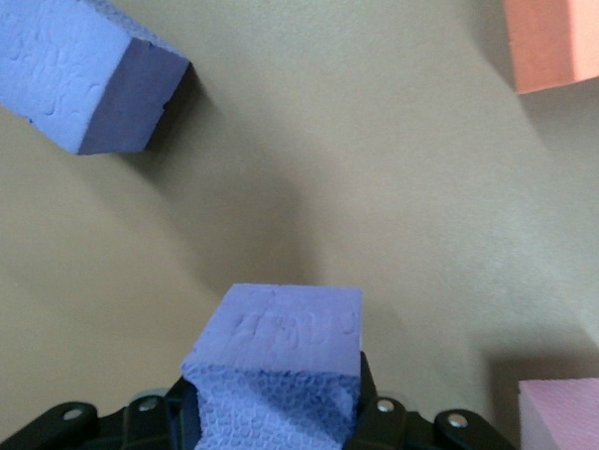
Estimate the camera's range to the purple block near x=278, y=376. Answer in mm. Leave out the unit.
122
Along the viewing direction, how far away is the spot at pixel x=39, y=187, in mm? Leave out the unit.
251
From this vantage point, how far off is the spot at pixel x=344, y=225, in mm? Leave out the unit.
225
Tell me how far into the scene the spot at pixel x=130, y=163 sits, measured from the camera. Answer in mm. Leave out the unit.
237
Depth-wise, the spot at pixel x=459, y=318 or the spot at pixel x=274, y=411: which comes first?
spot at pixel x=274, y=411
Find the distance between the spot at pixel x=310, y=378 and the camera. Answer in mm. Leave out the unit.
121
Quick one: depth of the spot at pixel x=553, y=442, in mm? Leave out the unit.
189
